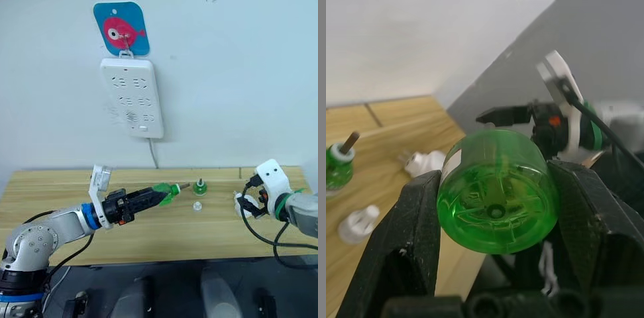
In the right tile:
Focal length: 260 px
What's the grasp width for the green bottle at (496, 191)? A grasp on the green bottle at (496, 191) requires a jaw opening of about 4.2 centimetres.
